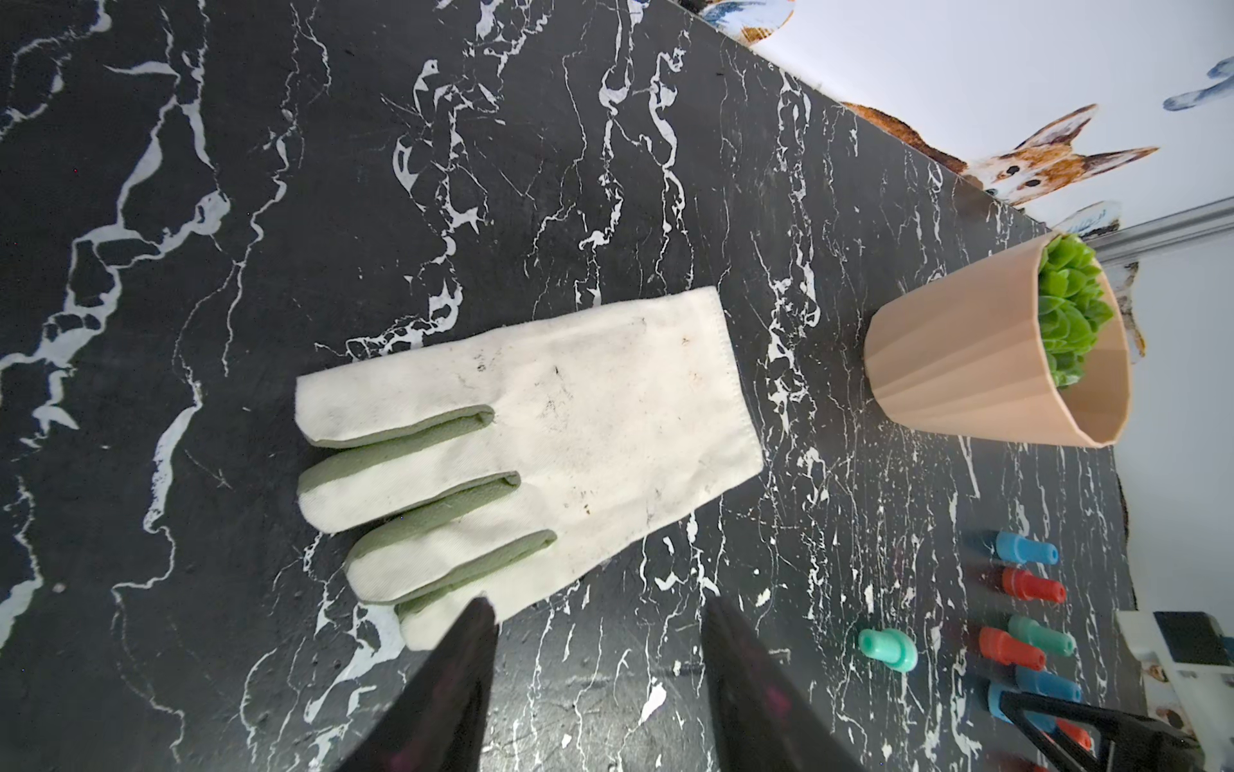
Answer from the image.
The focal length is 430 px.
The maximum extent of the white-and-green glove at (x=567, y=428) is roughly 25.7 cm.
